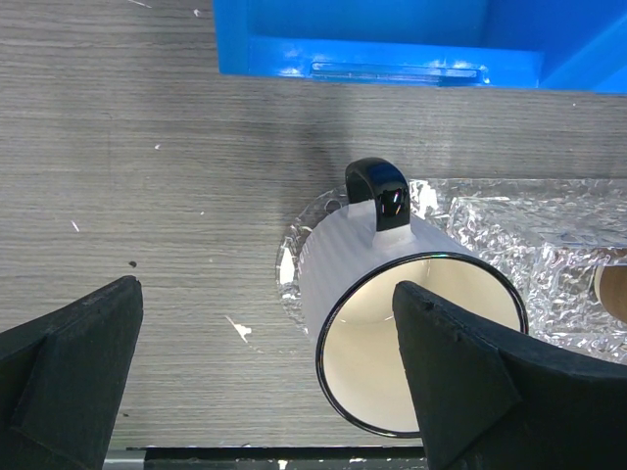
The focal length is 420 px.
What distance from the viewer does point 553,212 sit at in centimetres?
23.2

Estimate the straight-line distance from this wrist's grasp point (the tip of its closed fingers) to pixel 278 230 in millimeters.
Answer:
112

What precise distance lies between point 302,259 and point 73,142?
0.478 ft

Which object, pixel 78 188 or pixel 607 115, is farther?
pixel 607 115

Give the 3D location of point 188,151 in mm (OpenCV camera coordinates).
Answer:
(-71, -48, 235)

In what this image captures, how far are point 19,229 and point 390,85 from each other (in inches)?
9.10

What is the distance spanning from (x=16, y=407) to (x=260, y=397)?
0.784 feet

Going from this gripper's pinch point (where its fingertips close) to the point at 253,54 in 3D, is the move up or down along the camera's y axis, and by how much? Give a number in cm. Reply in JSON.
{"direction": "up", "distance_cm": 9.4}

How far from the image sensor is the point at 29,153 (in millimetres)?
222

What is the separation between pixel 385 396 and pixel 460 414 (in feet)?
0.336

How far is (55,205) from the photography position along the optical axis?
233 mm

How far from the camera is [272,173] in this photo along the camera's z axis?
24.6 cm

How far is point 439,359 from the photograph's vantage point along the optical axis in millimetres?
111

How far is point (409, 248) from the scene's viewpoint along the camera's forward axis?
169mm

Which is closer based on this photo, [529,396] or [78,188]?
[529,396]

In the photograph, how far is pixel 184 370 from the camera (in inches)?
11.02

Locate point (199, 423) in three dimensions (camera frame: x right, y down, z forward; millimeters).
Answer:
(-82, 136, 296)

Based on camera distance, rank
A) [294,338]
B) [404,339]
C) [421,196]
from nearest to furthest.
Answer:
[404,339]
[421,196]
[294,338]

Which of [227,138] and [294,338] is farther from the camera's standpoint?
[294,338]

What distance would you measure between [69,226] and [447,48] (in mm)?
221

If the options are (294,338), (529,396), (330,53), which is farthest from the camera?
(294,338)

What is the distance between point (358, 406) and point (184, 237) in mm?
138

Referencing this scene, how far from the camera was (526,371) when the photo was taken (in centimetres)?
7.5

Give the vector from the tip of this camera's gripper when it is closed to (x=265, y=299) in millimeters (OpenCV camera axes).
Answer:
(-14, 23, 123)

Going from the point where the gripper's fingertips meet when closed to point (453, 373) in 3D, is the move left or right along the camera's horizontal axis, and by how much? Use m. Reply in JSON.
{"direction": "right", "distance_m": 0.050}

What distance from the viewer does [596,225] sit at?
8.35 inches

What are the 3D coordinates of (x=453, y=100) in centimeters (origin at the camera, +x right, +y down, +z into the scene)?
(7.8, -7.6, 24.8)
